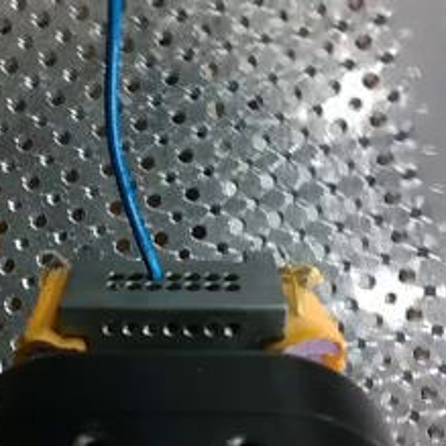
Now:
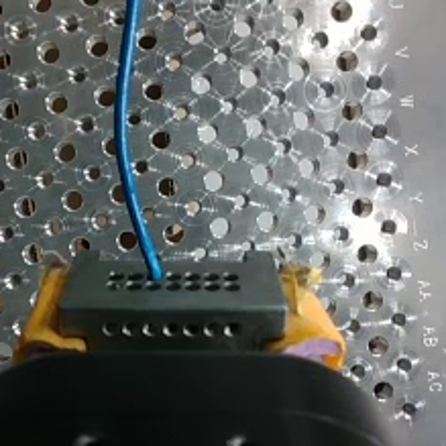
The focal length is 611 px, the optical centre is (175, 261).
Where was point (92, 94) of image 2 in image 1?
[187, 230]
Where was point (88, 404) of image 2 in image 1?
on the gripper
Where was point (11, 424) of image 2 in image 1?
on the gripper
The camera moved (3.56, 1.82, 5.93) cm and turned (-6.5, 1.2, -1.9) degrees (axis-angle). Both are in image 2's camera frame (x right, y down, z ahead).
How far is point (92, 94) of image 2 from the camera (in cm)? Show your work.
Match in image 1: (187, 230)
Lens distortion: small
Corrected for the turn = (187, 230) rotated by (6.5, -1.2, 1.9) degrees = (176, 160)
Disparity in x = 176 - 92 = 84 px
Pixels from centre = 176 - 175 = 1 px
Depth = (focal length × move right - pixels from centre × move ahead) / disparity = (611 × 3.56 - 1 × 5.93) / 84 = (2175.16 - 5.93) / 84 = 2169.23 / 84 = 25.8 cm
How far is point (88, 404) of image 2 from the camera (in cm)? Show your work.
Match in image 1: it moves with the camera, so can't triangulate
Depth by eye ≈ 7.8 cm
